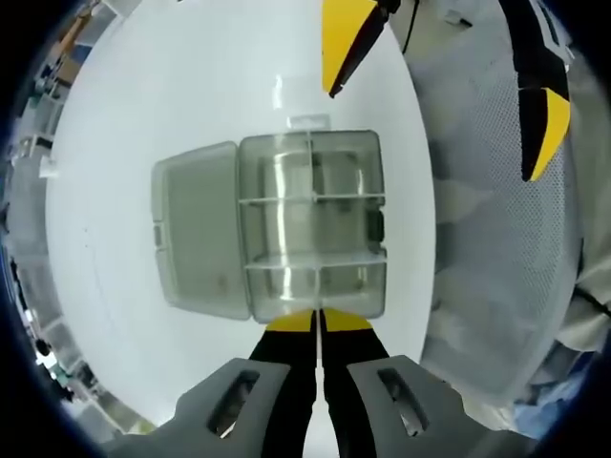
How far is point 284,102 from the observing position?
0.640ft

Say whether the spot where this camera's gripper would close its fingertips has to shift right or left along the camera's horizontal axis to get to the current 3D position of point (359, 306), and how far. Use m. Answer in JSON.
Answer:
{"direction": "right", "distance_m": 0.052}

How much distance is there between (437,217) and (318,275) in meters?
0.154

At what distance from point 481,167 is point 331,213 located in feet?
0.639

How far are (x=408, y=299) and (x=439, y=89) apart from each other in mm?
265

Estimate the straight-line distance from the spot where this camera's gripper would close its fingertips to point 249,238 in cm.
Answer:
8.8

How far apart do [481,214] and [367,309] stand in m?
0.181

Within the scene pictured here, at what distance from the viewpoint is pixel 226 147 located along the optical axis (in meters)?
0.179

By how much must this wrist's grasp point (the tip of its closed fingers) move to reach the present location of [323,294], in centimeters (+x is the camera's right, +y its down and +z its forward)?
(1.2, 2.5, 8.1)

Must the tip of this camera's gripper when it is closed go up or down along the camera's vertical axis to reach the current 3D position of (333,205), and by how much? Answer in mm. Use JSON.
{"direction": "up", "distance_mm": 67}

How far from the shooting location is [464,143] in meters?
0.186

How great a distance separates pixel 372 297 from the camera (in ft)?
0.676

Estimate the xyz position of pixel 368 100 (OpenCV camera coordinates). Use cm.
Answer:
(6.2, -13.9, 19.5)

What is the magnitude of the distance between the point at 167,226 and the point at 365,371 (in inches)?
9.08

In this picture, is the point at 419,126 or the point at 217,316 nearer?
the point at 217,316

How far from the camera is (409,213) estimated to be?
202 mm

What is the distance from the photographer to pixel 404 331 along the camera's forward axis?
211 mm

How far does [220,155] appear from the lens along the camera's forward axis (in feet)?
0.588

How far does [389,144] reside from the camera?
0.198 metres

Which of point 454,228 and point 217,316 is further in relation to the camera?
point 454,228

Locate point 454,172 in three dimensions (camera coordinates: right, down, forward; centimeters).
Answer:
(17.1, -6.1, 19.8)

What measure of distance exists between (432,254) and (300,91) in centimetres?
24.0

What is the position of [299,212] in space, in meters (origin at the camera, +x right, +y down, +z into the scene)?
(-0.015, -0.010, 0.202)

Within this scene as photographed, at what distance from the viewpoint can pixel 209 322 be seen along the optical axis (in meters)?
0.210

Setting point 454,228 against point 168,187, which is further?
point 454,228
